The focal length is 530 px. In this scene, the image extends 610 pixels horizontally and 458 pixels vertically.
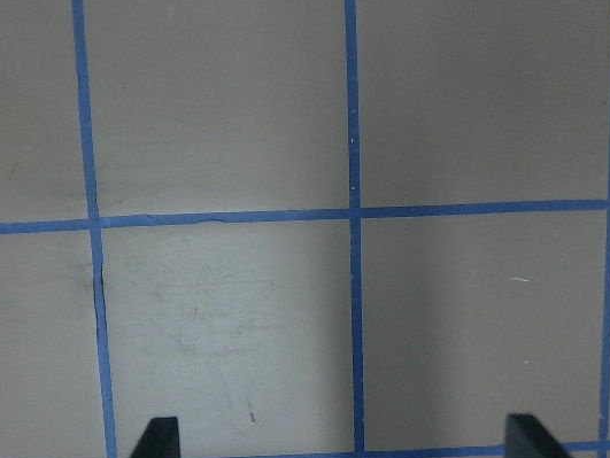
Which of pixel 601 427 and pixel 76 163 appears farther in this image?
pixel 601 427

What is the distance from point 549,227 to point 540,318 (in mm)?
87

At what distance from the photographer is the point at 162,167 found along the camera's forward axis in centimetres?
48.7

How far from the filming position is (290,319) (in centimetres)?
50.4

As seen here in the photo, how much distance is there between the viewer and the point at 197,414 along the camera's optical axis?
51.1 centimetres

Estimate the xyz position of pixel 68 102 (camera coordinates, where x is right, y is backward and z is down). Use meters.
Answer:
(-0.214, -0.478, -0.114)

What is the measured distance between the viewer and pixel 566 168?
1.627 ft

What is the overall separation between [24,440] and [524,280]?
0.505 m

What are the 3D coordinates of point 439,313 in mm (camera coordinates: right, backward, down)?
(128, -507, 81)

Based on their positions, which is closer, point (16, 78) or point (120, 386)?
point (16, 78)

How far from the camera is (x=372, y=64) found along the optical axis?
48.2 cm

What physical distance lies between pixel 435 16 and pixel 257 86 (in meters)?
0.171

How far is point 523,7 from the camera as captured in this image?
48.0 centimetres

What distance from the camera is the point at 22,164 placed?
1.584 feet

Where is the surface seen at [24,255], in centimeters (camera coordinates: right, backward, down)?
(-26.1, -49.1, 2.5)

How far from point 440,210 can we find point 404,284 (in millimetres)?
77

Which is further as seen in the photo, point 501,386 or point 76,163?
point 501,386

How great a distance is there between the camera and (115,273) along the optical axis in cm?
49.5

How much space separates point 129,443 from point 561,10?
0.572 m

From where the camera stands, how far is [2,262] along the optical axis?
491 millimetres

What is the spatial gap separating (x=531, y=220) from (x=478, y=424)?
0.204 metres
